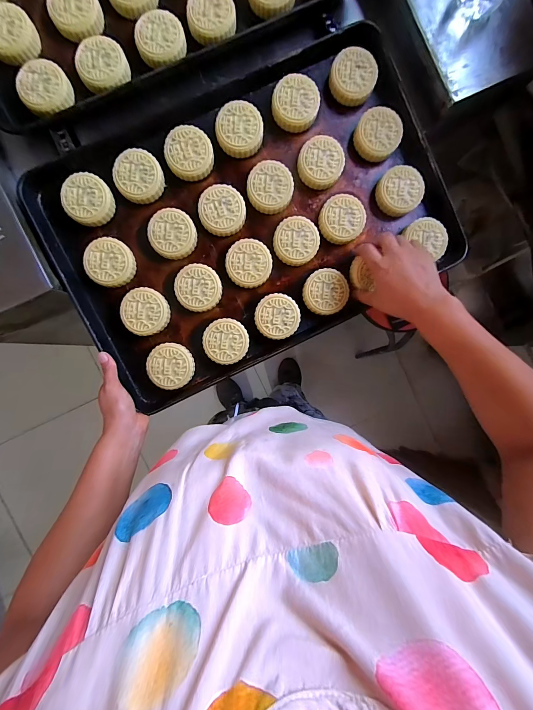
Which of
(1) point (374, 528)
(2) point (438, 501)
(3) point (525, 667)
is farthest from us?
(2) point (438, 501)

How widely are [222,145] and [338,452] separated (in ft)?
1.573

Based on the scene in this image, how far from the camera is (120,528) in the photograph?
0.776 feet

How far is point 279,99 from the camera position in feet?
1.531

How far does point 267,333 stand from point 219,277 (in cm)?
11.8

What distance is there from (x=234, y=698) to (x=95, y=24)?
2.538 feet

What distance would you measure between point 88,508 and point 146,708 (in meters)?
0.261

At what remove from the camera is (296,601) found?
7.49 inches

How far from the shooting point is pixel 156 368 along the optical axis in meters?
0.473

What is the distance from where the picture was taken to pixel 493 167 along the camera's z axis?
2.262ft

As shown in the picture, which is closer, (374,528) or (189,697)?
(189,697)

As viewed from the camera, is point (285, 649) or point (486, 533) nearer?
point (285, 649)

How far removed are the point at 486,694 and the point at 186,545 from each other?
17.4cm

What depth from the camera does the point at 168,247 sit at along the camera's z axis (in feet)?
1.549

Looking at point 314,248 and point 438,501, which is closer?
point 438,501

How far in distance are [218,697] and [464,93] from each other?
71.2 cm

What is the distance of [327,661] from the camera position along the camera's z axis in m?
0.164

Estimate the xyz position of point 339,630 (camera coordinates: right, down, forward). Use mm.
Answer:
(40, 153, 170)

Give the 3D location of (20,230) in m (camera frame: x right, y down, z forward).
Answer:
(-0.355, -0.180, 0.442)

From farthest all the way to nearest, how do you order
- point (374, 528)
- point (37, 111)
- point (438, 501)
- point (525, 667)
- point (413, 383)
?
point (413, 383)
point (37, 111)
point (438, 501)
point (374, 528)
point (525, 667)

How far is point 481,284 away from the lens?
1248 mm

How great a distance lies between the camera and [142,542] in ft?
0.709

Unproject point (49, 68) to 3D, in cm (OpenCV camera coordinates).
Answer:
(-31.6, -41.8, 44.5)
